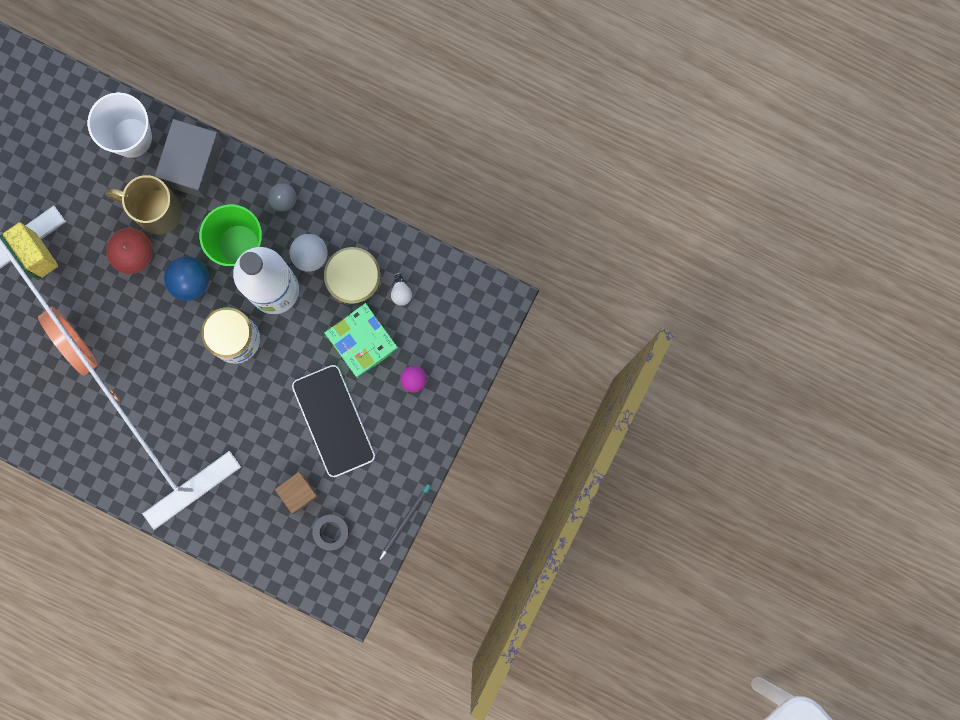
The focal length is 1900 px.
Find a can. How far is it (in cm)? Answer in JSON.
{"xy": [352, 276], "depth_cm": 285.1}
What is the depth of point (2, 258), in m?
2.876
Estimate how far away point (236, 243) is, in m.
2.886
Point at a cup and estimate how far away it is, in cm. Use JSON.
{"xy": [229, 234], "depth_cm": 288.7}
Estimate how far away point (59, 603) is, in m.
3.690
